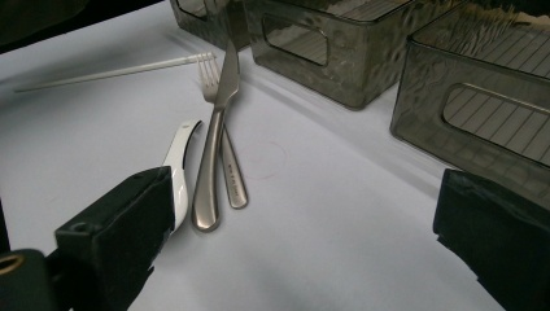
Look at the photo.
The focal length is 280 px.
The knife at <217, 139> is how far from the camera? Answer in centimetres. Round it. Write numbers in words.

twenty-three centimetres

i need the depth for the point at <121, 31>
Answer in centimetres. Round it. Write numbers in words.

forty-five centimetres

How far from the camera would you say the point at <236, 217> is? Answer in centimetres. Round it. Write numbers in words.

nineteen centimetres

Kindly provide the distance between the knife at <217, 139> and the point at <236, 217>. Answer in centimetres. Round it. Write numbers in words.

seven centimetres

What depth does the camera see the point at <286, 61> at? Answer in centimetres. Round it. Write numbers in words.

twenty-eight centimetres

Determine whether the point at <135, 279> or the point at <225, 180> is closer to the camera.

the point at <135, 279>

